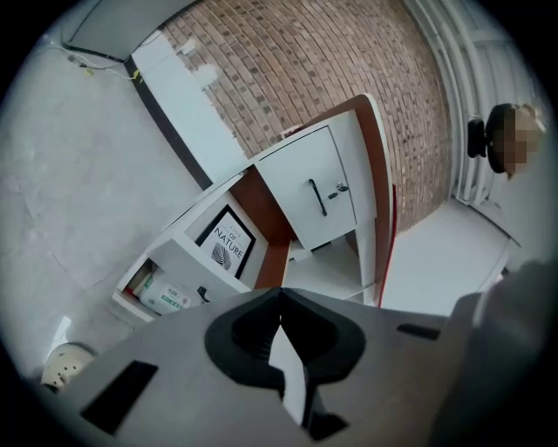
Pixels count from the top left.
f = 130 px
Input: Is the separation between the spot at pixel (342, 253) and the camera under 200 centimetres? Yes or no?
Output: Yes.
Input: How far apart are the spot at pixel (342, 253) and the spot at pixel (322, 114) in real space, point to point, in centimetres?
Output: A straight line from the spot at pixel (342, 253) to the spot at pixel (322, 114) would be 85.3 centimetres long.
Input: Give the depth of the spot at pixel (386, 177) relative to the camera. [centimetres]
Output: From the lens, the spot at pixel (386, 177) is about 24.8 centimetres away.
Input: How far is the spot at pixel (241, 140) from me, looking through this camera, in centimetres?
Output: The camera is separated from the spot at pixel (241, 140) by 70.9 centimetres.
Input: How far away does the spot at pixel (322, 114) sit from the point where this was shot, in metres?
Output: The distance between the lens and the spot at pixel (322, 114) is 0.348 metres.
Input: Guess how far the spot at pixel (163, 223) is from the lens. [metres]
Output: From the viewpoint of this photo, the spot at pixel (163, 223) is 0.440 metres away.
